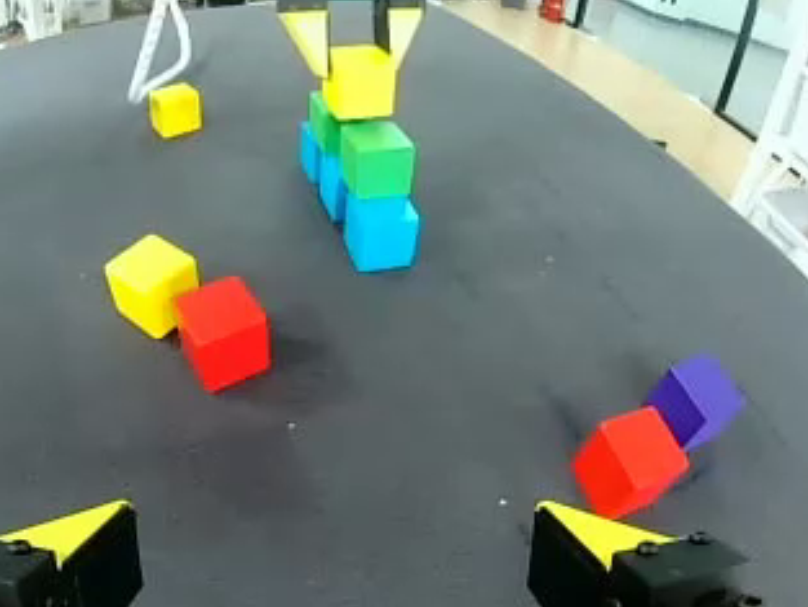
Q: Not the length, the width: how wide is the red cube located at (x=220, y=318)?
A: Approx. 34 millimetres.
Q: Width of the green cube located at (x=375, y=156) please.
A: Approx. 35 millimetres.
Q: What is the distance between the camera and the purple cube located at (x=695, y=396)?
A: Approx. 194 millimetres.
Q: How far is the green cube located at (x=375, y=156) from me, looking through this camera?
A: Approx. 249 millimetres.
